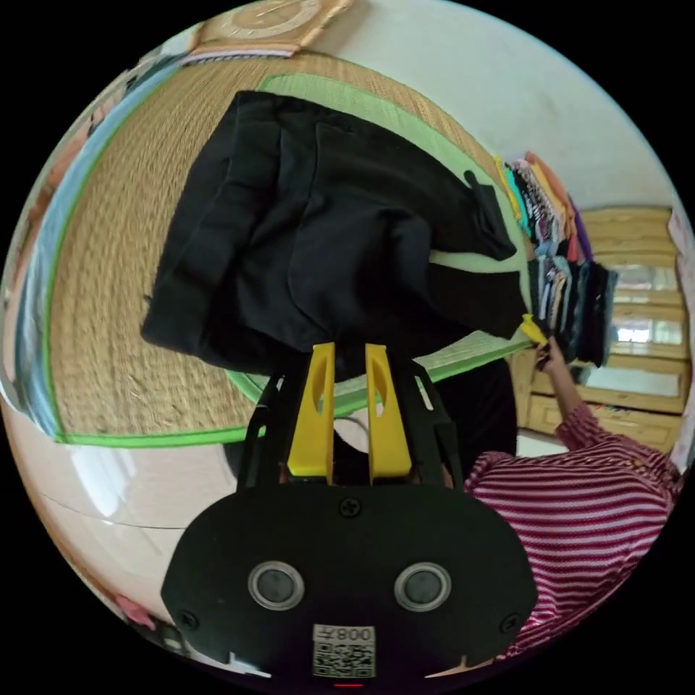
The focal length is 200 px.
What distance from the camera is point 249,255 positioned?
15.6 cm

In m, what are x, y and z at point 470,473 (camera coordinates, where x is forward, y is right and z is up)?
(0.284, 0.210, -0.210)

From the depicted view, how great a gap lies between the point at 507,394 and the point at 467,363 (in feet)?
0.628

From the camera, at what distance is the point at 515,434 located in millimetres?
373

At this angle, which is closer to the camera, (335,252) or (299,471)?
(299,471)

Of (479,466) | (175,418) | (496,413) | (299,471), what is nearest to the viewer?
(299,471)

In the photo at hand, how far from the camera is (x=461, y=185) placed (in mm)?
362

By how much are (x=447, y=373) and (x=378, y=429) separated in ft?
0.945

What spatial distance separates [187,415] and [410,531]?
7.53 inches

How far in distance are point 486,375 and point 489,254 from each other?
309mm

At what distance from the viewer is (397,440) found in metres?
0.070

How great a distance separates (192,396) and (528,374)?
188.9cm

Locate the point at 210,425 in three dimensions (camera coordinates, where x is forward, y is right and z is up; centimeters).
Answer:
(15.0, -12.5, -6.4)

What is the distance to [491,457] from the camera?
0.301 metres

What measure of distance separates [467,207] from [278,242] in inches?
18.69

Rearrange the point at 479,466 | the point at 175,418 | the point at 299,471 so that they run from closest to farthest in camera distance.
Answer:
the point at 299,471, the point at 175,418, the point at 479,466

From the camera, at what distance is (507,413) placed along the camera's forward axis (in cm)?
38.9

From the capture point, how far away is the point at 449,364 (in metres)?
0.322

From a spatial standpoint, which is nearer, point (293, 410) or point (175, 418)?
point (293, 410)

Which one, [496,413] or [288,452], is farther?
[496,413]

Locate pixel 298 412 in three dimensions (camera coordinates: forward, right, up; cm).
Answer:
(8.0, -2.1, -2.4)

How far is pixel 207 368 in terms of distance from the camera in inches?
6.02

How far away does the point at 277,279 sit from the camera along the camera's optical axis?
162 mm
